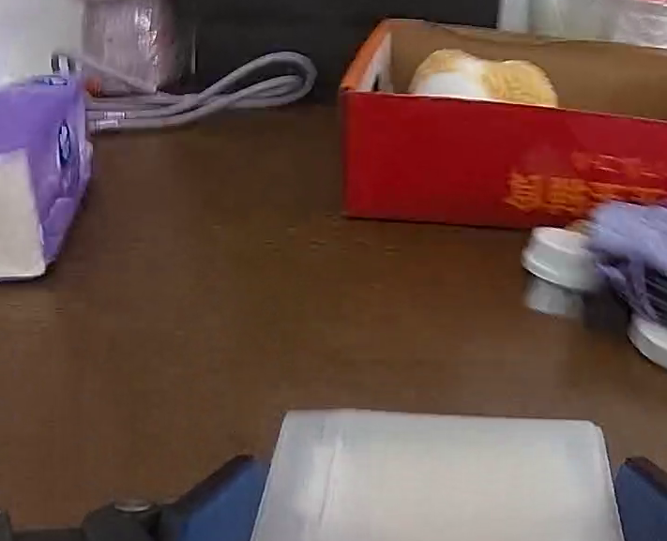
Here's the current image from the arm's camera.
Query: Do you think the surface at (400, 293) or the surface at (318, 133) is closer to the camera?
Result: the surface at (400, 293)
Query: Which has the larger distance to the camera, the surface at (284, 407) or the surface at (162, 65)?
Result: the surface at (162, 65)
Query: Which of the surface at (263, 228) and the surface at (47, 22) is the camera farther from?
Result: the surface at (47, 22)
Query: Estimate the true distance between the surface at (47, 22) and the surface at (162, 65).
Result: about 198 millimetres
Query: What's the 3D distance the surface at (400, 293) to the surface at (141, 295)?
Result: about 118 millimetres
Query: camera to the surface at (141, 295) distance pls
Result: about 315 millimetres
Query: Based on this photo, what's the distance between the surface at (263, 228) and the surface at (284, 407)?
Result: about 144 millimetres
